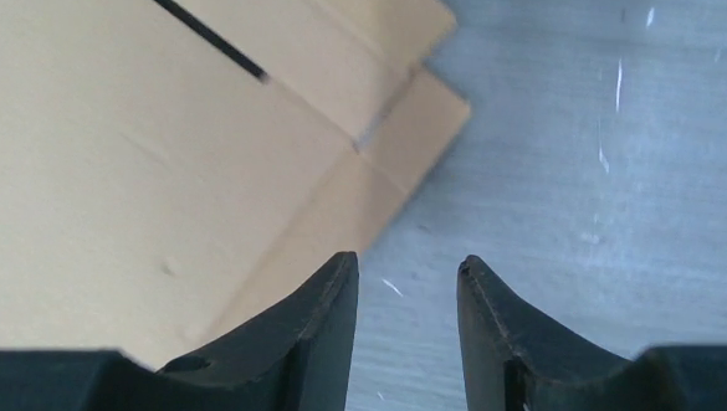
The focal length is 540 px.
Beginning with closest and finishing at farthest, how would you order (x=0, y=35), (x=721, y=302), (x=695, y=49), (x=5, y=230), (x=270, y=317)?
(x=270, y=317)
(x=695, y=49)
(x=721, y=302)
(x=0, y=35)
(x=5, y=230)

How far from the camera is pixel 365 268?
0.216 metres

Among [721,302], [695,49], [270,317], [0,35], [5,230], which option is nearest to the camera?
[270,317]

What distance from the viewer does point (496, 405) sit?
0.079 m

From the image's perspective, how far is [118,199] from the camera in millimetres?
227

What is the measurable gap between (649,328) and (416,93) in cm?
12.8

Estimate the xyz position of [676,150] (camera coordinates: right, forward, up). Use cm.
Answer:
(11.1, 18.0, 1.9)

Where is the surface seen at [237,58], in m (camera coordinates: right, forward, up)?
(-0.045, 0.202, 0.054)

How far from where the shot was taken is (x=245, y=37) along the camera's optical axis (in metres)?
0.199

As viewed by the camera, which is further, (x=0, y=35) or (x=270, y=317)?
(x=0, y=35)

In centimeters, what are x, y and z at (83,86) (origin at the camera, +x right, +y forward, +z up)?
(-10.7, 21.7, 4.6)

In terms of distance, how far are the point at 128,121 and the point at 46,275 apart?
0.268 ft

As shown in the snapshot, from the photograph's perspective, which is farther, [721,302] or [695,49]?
[721,302]

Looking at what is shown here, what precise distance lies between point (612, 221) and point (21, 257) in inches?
9.61

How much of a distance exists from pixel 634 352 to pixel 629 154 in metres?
0.080

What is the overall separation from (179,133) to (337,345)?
0.135 meters

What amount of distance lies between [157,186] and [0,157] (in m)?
0.067

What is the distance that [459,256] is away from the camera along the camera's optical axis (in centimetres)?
20.7

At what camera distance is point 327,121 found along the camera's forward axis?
20.2 cm

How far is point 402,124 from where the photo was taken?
197 mm

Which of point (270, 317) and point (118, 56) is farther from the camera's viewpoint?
point (118, 56)

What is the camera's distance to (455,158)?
197 millimetres

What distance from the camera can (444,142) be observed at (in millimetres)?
196
